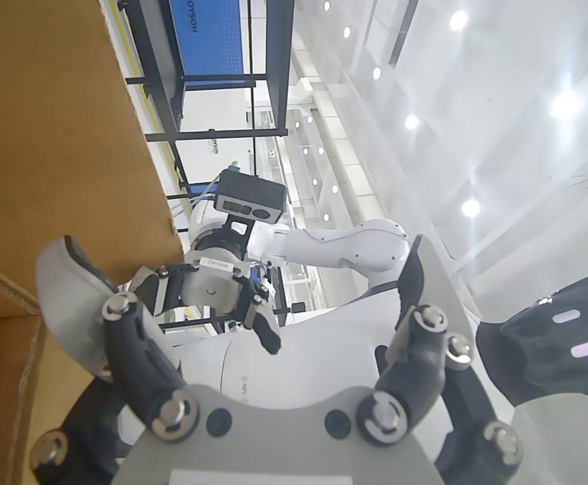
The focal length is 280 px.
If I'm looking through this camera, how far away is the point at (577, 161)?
2834 millimetres
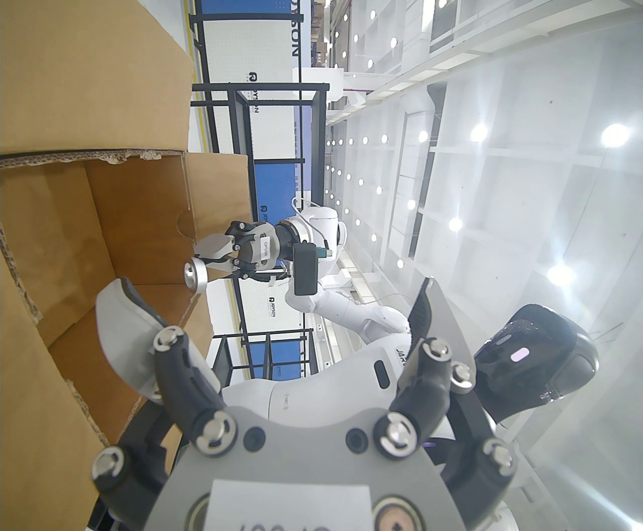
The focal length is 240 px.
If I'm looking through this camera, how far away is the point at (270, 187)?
3048 millimetres
